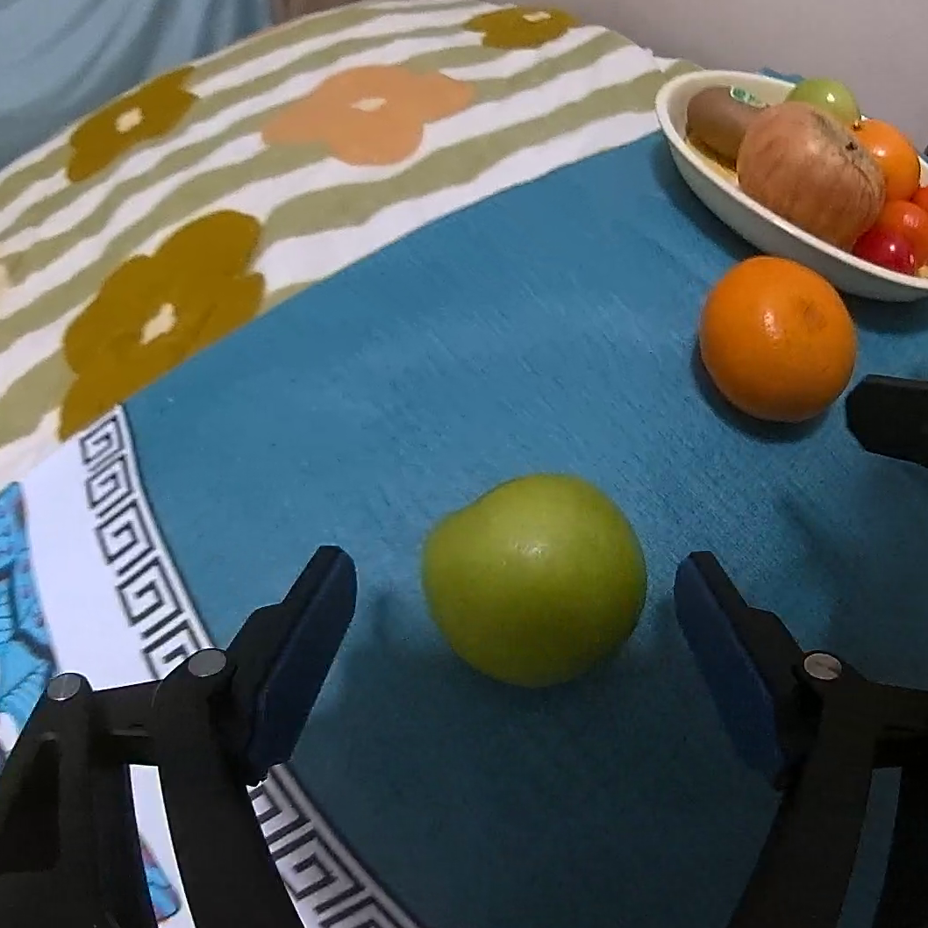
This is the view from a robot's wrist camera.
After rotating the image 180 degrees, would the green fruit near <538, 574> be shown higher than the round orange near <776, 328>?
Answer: yes
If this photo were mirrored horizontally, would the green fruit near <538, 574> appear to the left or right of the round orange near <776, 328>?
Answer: right
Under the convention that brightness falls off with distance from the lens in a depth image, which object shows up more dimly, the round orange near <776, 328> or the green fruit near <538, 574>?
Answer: the round orange
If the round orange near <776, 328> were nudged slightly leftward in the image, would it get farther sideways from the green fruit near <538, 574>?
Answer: no
